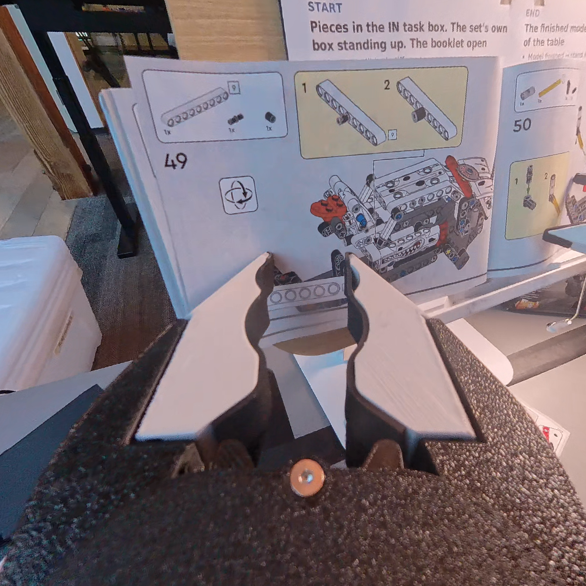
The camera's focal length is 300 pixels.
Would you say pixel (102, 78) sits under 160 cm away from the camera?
no
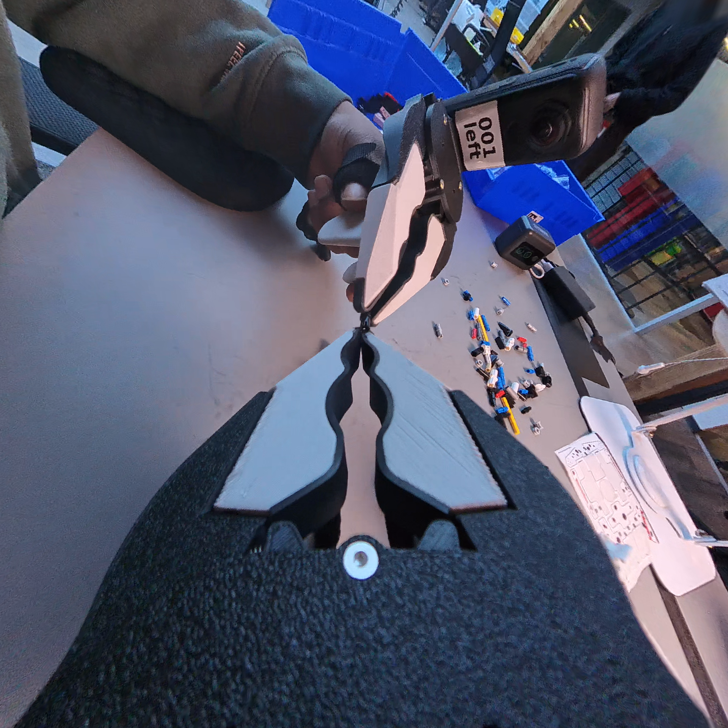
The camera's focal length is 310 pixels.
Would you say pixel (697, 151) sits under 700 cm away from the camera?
yes
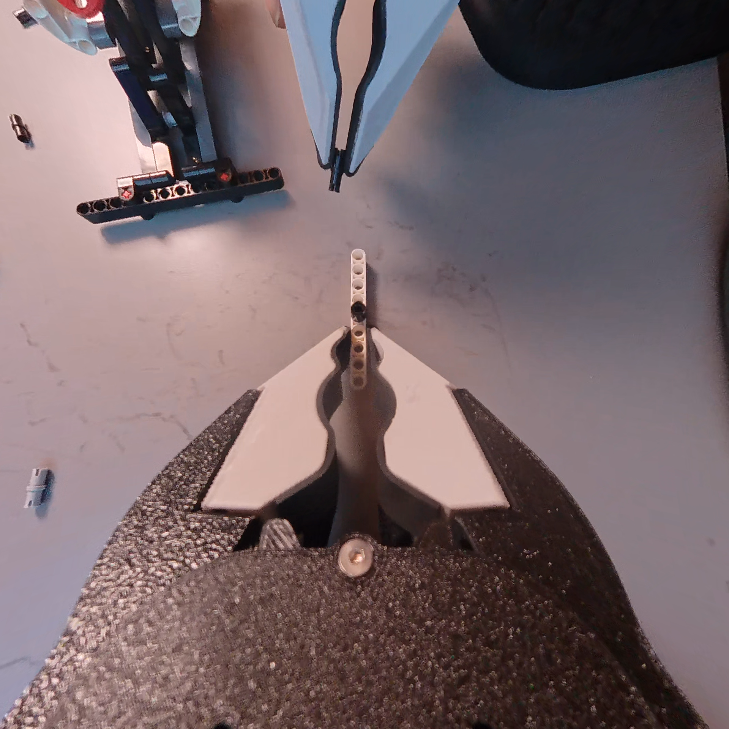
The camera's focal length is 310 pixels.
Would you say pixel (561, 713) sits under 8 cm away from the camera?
yes
